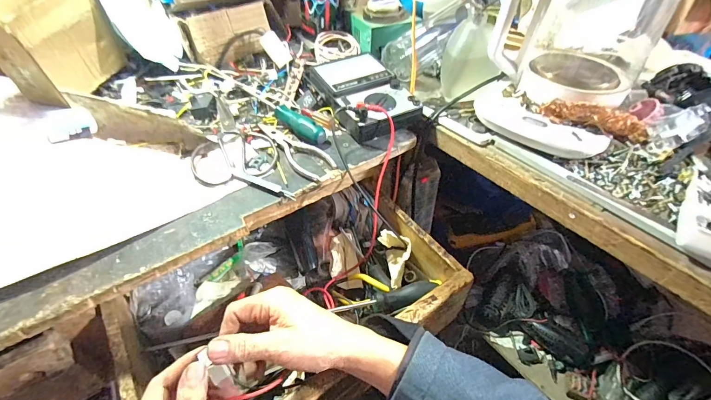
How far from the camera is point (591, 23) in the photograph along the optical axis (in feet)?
1.95

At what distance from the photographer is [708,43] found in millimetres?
1409

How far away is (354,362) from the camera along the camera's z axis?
0.33 metres

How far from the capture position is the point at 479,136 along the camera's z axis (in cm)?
49.2

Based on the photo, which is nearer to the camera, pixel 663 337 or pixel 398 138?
pixel 398 138

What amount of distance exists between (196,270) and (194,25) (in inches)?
15.87

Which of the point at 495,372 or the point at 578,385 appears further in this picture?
the point at 578,385

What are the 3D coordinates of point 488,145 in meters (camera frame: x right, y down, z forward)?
(0.180, -0.075, 0.485)

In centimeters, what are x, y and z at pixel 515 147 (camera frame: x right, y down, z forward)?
(20.7, -6.9, 46.1)

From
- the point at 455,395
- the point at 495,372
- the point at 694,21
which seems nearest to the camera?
the point at 455,395

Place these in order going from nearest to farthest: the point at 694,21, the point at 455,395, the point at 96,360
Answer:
the point at 455,395 < the point at 96,360 < the point at 694,21

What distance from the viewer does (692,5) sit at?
127.3cm

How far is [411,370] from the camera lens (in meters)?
0.33

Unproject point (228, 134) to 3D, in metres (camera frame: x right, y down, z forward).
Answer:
(-0.182, -0.094, 0.499)

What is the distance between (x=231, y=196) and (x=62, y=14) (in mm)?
393

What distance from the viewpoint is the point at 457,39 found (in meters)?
0.51

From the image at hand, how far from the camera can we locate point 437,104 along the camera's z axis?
0.56 meters

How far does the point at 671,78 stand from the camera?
47.1 cm

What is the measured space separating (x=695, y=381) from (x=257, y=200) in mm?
689

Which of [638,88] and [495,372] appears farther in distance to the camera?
[638,88]

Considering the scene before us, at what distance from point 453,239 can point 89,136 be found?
27.51 inches

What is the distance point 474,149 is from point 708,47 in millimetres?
1632

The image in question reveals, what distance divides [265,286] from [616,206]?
0.45 meters
